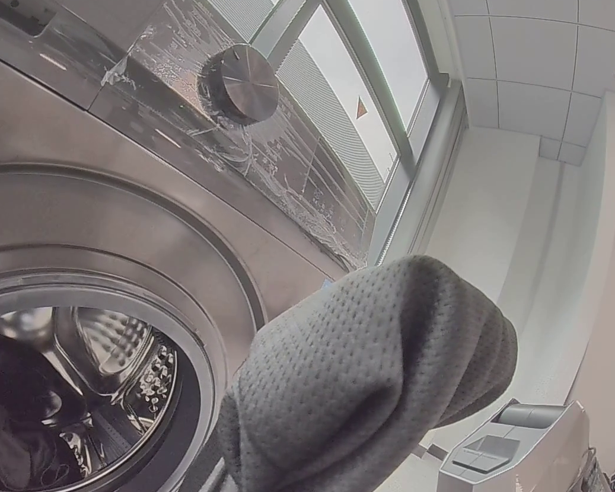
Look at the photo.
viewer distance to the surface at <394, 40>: 1.846 meters
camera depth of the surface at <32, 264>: 0.142 meters
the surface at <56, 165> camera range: 0.137 meters
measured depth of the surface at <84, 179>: 0.159 meters
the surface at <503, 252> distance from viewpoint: 2.332 meters
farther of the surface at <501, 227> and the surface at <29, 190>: the surface at <501, 227>
